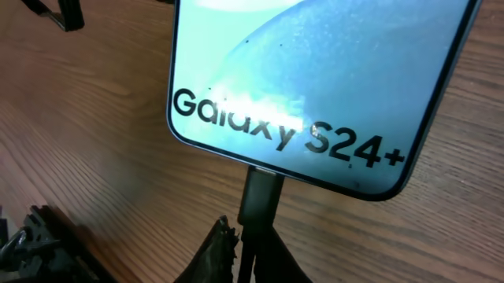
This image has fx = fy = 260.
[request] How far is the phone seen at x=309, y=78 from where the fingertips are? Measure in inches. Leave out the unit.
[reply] 2.4
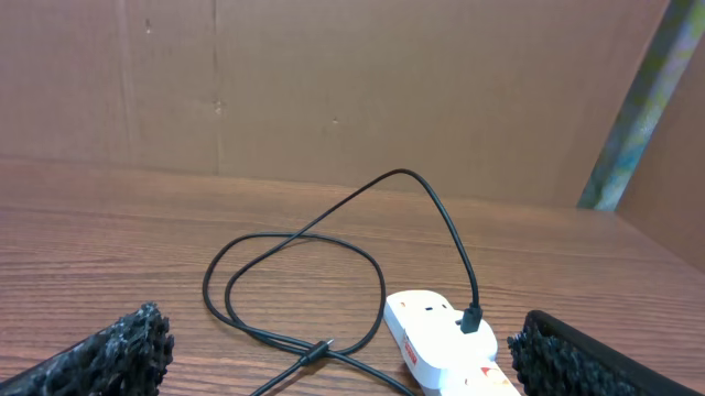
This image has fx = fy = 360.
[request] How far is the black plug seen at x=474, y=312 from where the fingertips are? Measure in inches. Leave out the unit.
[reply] 8.0
